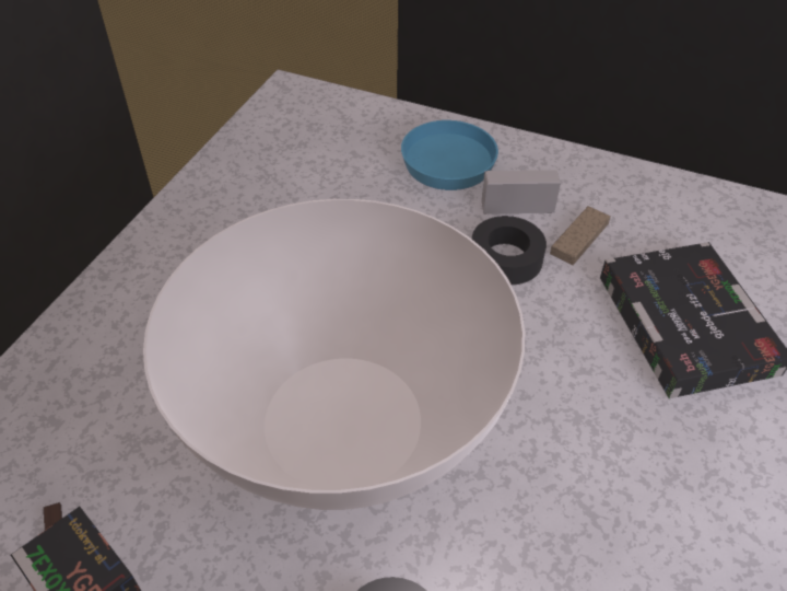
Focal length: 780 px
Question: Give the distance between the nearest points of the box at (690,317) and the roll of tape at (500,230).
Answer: 4 centimetres

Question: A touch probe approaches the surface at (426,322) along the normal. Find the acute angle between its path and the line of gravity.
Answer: 56 degrees

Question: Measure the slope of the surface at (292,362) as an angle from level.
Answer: 50 degrees

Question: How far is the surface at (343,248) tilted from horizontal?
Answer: 66 degrees

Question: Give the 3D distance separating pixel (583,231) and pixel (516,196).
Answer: 6 centimetres

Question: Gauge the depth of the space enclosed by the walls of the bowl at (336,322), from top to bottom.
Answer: 10 centimetres

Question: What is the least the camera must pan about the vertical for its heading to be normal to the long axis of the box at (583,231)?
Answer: 53 degrees

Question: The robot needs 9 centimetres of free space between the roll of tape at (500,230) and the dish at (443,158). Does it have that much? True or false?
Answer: False

